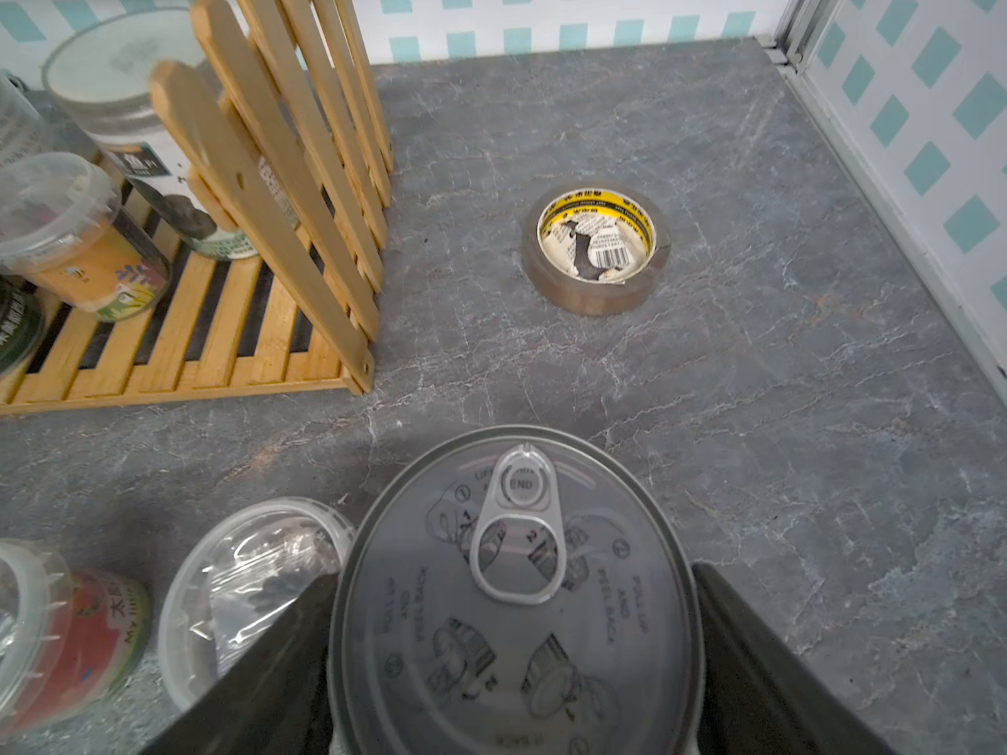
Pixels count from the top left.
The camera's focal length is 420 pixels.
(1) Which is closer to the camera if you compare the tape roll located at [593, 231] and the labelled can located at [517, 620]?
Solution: labelled can
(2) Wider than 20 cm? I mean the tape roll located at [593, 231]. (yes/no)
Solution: no
